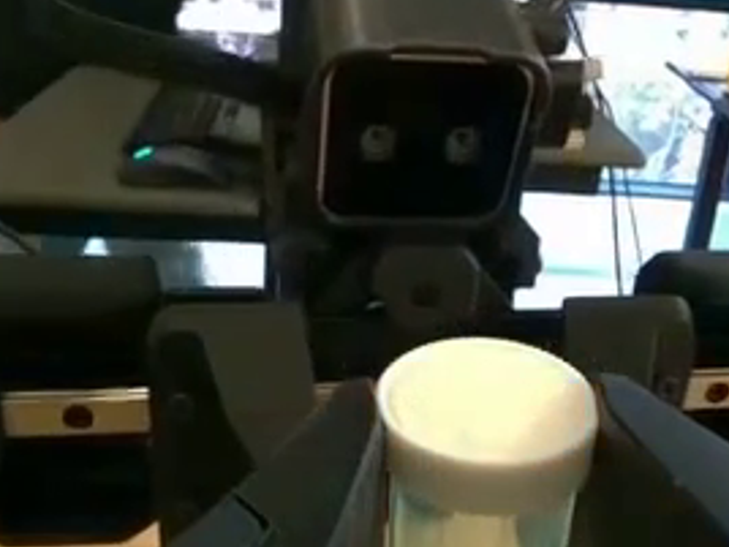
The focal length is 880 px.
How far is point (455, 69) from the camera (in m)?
0.177
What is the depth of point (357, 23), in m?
0.172
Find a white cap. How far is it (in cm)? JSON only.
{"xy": [488, 412], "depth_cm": 9.3}
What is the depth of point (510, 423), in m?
0.092
